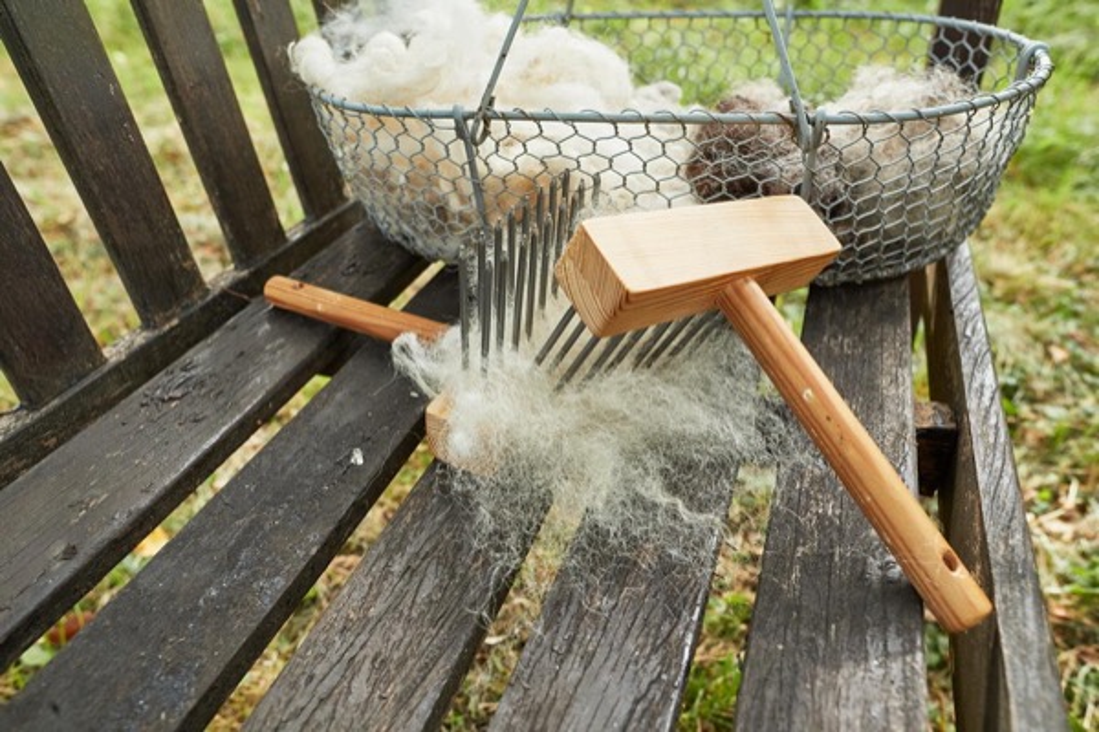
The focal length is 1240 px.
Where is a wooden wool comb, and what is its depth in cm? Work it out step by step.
Location: (740, 288)
Opposite edges: (641, 215), (990, 610)
Apparent size = sqrt((990 - 641)^2 + (610 - 215)^2) = 527 px
True size ≈ 28.4 cm
Depth = focal length * true size / apparent size = 1240 * 28.4 / 527 = 66.8 cm
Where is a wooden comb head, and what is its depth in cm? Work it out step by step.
Location: (689, 258)
Opposite edges: (561, 284), (828, 233)
Apparent size = sqrt((828 - 561)^2 + (284 - 233)^2) = 272 px
True size ≈ 14.5 cm
Depth = focal length * true size / apparent size = 1240 * 14.5 / 272 = 66.1 cm
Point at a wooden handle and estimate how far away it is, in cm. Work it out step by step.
Location: (858, 462)
Opposite edges: (733, 282), (975, 623)
Apparent size = sqrt((975 - 733)^2 + (623 - 282)^2) = 418 px
True size ≈ 22.6 cm
Depth = focal length * true size / apparent size = 1240 * 22.6 / 418 = 67.0 cm
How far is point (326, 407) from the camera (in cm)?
85.0
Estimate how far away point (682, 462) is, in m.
0.79
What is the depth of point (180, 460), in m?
0.80
